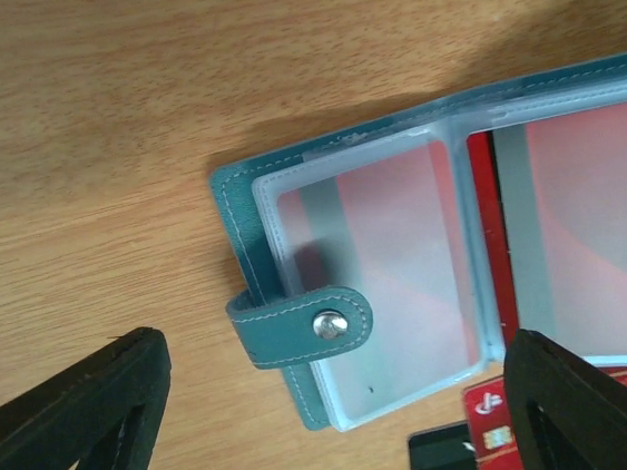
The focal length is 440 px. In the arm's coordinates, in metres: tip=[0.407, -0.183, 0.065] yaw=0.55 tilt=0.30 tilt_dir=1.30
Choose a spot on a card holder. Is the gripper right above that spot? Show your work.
Card holder: pixel (355, 227)
Spot straight below the gripper: (318, 303)
Gap right in the image ≈ 0.014 m
Gap up in the image ≈ 0.016 m
Image right, in the arm's axes = (cos(yaw), sin(yaw)) = (cos(0.55), sin(0.55)) = (0.853, 0.523)
Image up, in the arm's axes = (-sin(yaw), cos(yaw)) = (-0.523, 0.853)
Move = gap right × image right + gap up × image up = 0.014 × (0.853, 0.523) + 0.016 × (-0.523, 0.853) = (0.004, 0.021) m
Goal = tip + move = (0.407, -0.183) + (0.004, 0.021) = (0.411, -0.162) m
Distance to move = √(0.004² + 0.021²) = 0.021 m
Lined up (within 0.02 m)? 0.021 ≥ 0.02, so no
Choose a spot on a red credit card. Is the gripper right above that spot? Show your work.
Red credit card: pixel (485, 400)
Spot straight below the gripper: (318, 303)
Gap right in the image ≈ 0.073 m
Gap up in the image ≈ -0.066 m
Image right, in the arm's axes = (cos(yaw), sin(yaw)) = (cos(0.55), sin(0.55)) = (0.853, 0.523)
Image up, in the arm's axes = (-sin(yaw), cos(yaw)) = (-0.523, 0.853)
Move = gap right × image right + gap up × image up = 0.073 × (0.853, 0.523) + (-0.066) × (-0.523, 0.853) = (0.097, -0.018) m
Goal = tip + move = (0.407, -0.183) + (0.097, -0.018) = (0.504, -0.201) m
Distance to move = √(0.097² + (-0.018)²) = 0.099 m
Lined up (within 0.02 m)? 0.099 ≥ 0.02, so no
